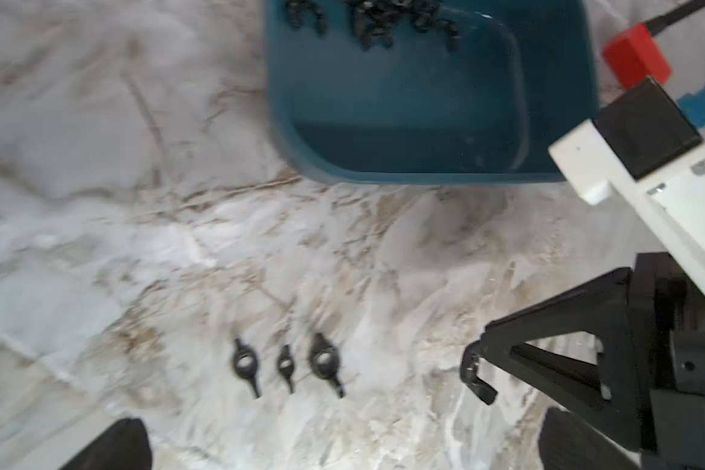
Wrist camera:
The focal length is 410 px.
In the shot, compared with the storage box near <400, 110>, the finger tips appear lower.
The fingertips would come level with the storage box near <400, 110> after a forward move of 0.245 meters.
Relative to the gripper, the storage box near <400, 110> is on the right.
